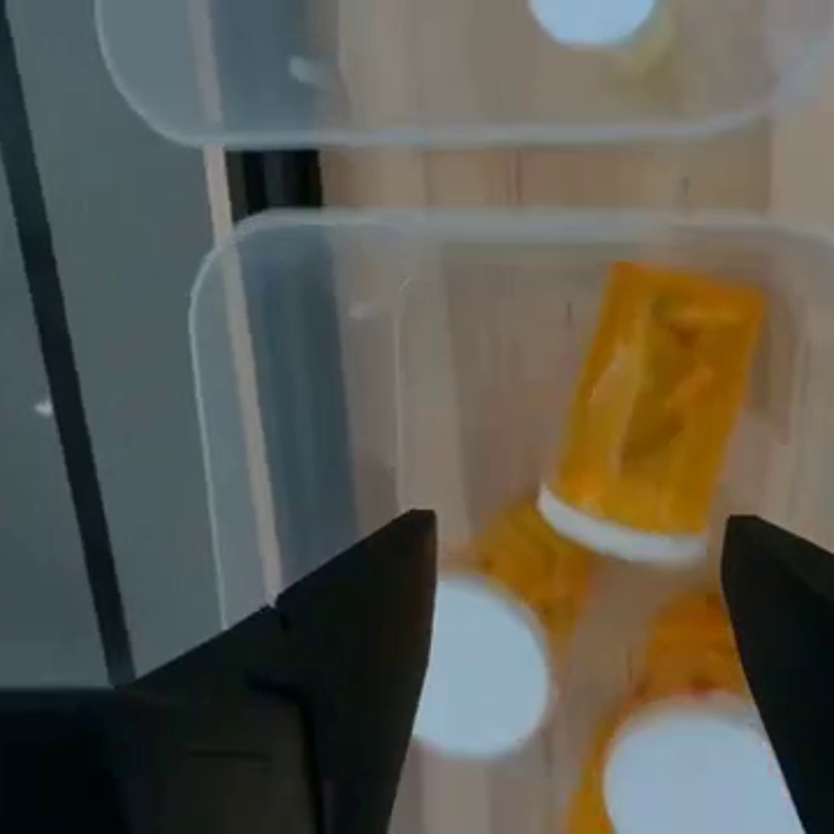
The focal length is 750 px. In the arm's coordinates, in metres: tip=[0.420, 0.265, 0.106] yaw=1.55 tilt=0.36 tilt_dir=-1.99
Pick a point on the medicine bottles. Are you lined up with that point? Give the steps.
Medicine bottles: pixel (659, 413)
Going straight down, the gripper lands at: (663, 458)
Offset right in the picture ≈ -0.002 m
Offset up in the picture ≈ 0.009 m
Picture right, in the arm's axes = (cos(yaw), sin(yaw)) = (cos(1.55), sin(1.55)) = (0.021, 1.000)
Picture up, in the arm's axes = (-sin(yaw), cos(yaw)) = (-1.000, 0.021)
Move = offset right · picture right + offset up · picture up = -0.002 · (0.021, 1.000) + 0.009 · (-1.000, 0.021) = (-0.009, -0.002) m
New position = tip + move = (0.420, 0.265) + (-0.009, -0.002) = (0.411, 0.263) m
Distance to move = √((-0.009)² + (-0.002)²) = 0.009 m
Lined up (within 0.02 m)? 0.009 < 0.02, so yes
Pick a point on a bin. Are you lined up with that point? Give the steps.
Bin: pixel (232, 418)
Going straight down, the gripper lands at: (663, 458)
Offset right in the picture ≈ -0.142 m
Offset up in the picture ≈ -0.007 m (measured in the arm's xy plane; from this camera angle, the point appears above the landing spot)
Picture right, in the arm's axes = (cos(yaw), sin(yaw)) = (cos(1.55), sin(1.55)) = (0.021, 1.000)
Picture up, in the arm's axes = (-sin(yaw), cos(yaw)) = (-1.000, 0.021)
Move = offset right · picture right + offset up · picture up = -0.142 · (0.021, 1.000) + (-0.007) · (-1.000, 0.021) = (0.004, -0.142) m
New position = tip + move = (0.420, 0.265) + (0.004, -0.142) = (0.424, 0.123) m
Distance to move = √(0.004² + (-0.142)²) = 0.142 m
Lined up (within 0.02 m)? 0.142 ≥ 0.02, so no
